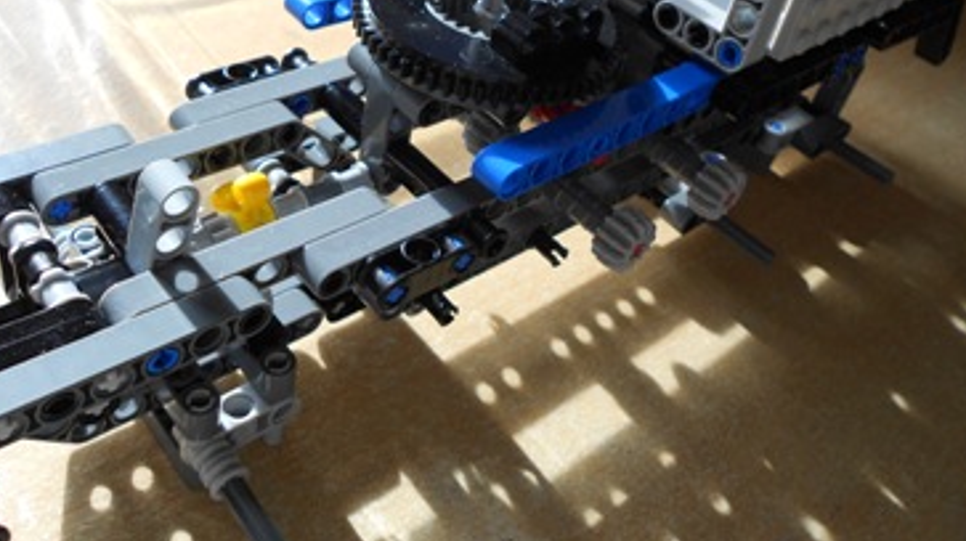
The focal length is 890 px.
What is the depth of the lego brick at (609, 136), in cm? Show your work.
Opposite edges: (477, 181), (720, 79)
True size ≈ 5.4 cm
Apparent size = √((720 − 477)² + (181 − 79)²) = 264 px
Distance = focal length × true size / apparent size = 890 × 5.4 / 264 = 18.2 cm
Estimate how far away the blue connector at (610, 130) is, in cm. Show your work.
Opposite edges: (476, 181), (720, 76)
True size ≈ 5.4 cm
Apparent size = √((720 − 476)² + (181 − 76)²) = 266 px
Distance = focal length × true size / apparent size = 890 × 5.4 / 266 = 18.1 cm
